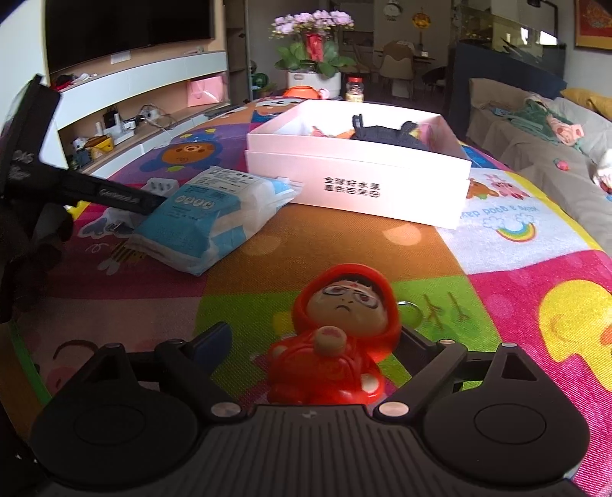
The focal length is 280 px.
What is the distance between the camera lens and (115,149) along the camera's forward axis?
55.42 inches

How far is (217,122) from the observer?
1.587 ft

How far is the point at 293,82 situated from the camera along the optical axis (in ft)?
3.78

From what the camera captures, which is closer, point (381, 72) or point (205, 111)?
point (205, 111)

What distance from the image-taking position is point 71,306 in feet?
0.55

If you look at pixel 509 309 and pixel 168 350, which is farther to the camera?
pixel 509 309

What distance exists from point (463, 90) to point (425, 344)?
224.6cm

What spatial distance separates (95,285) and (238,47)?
2.98 metres

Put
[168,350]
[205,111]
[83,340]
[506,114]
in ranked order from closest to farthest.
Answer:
1. [168,350]
2. [83,340]
3. [506,114]
4. [205,111]

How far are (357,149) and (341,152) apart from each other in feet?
0.04

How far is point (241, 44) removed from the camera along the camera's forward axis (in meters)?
2.22

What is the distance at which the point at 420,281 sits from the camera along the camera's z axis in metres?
0.19

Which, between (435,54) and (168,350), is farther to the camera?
(435,54)

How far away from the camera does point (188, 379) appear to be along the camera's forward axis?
2.59 inches

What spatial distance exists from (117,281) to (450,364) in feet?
0.75

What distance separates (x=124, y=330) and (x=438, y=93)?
411.7 cm

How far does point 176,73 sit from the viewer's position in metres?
1.64

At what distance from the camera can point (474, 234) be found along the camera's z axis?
0.23m

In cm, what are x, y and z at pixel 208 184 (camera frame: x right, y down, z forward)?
(-8.0, -5.8, 20.9)

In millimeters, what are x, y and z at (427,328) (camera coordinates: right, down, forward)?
(72, 43, 160)

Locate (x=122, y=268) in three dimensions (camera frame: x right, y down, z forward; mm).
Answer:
(-158, 9, 203)

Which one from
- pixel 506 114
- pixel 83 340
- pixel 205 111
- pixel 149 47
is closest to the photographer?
pixel 83 340

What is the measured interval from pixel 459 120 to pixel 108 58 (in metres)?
2.51
